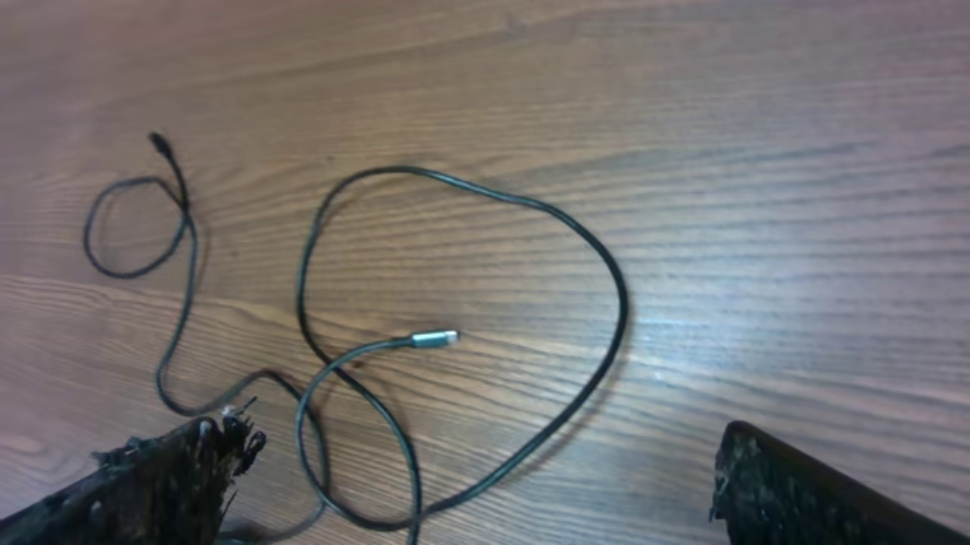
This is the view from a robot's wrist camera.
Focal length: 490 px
- gripper pushed 0.28 meters where it points... still short of the silver plug located at (432, 339)? True or false?
- False
- Determine if the silver plug located at (432, 339) is positioned left of the end effector. True or false?
- True
